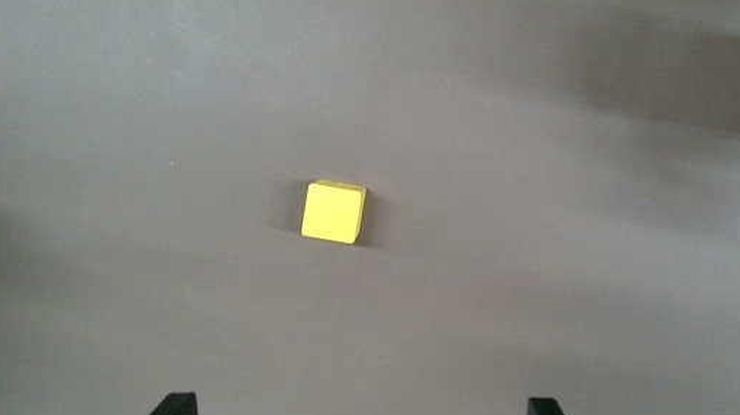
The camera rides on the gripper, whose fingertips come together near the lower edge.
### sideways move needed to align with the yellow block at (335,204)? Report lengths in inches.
I'd say 1.9 in to the left.

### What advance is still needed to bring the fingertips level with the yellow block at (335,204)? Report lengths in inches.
Estimated 14.0 in.

